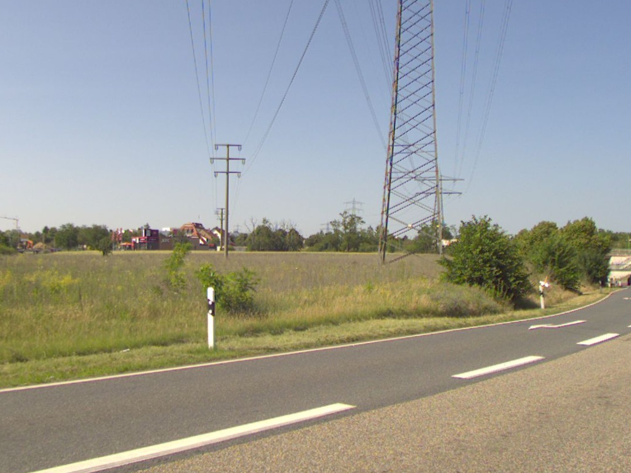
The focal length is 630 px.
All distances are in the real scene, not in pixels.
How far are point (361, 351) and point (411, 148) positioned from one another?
200 feet

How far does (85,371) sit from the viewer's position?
855 cm

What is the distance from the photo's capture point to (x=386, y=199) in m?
68.7

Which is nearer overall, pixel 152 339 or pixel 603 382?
pixel 603 382

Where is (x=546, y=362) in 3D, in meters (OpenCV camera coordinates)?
(3.71, 1.97, 10.62)

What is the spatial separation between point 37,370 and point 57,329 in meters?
4.19

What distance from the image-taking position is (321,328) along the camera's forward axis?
15308 mm

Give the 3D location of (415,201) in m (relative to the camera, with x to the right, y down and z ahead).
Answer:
(10.67, -3.62, 70.59)

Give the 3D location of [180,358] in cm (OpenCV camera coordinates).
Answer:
(-217, 189, 980)

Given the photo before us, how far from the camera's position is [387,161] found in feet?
217

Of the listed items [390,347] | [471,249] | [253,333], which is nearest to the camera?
[390,347]

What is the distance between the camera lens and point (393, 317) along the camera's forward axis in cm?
1862

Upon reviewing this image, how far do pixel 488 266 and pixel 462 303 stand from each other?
6.60 meters

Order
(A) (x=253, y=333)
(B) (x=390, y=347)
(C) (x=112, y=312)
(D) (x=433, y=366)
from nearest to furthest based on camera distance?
(D) (x=433, y=366) → (B) (x=390, y=347) → (A) (x=253, y=333) → (C) (x=112, y=312)

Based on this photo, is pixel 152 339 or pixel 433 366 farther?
pixel 152 339

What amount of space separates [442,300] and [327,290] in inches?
159

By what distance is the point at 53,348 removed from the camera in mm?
10322

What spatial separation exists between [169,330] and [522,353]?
22.4 feet

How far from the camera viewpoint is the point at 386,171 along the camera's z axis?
216 feet

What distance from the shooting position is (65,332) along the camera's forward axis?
12.5m

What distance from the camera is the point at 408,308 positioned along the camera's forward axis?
785 inches

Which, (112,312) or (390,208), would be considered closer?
(112,312)

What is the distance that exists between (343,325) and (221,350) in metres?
5.41
